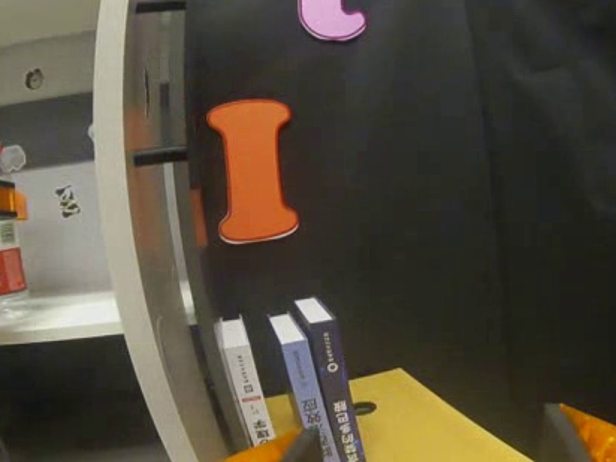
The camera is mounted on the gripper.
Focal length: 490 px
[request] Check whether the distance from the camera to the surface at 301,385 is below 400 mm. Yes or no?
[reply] no
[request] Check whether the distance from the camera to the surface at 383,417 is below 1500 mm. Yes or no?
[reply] yes
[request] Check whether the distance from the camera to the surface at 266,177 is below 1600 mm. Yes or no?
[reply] yes
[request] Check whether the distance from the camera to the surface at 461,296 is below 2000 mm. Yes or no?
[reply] yes
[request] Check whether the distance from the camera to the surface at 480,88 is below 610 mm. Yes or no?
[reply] no
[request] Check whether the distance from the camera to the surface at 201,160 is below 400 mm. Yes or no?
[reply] no
